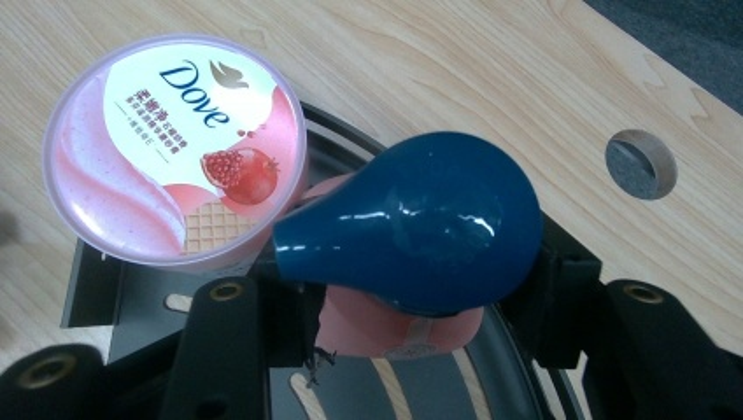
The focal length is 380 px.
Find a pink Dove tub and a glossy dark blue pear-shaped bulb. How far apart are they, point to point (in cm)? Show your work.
Pink Dove tub: pixel (176, 140), depth ≈ 14.3 cm
Glossy dark blue pear-shaped bulb: pixel (421, 235), depth ≈ 7.1 cm
Gap in the image plane ≈ 8.8 cm
Depth gap = 14.3 − 7.1 = 7.2 cm
Straight-line distance = √(gap in the image plane² + depth gap²) = √(8.8² + 7.2²) = 11.4 cm
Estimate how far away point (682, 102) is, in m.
0.262
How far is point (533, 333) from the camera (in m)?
0.080
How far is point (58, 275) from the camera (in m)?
0.193
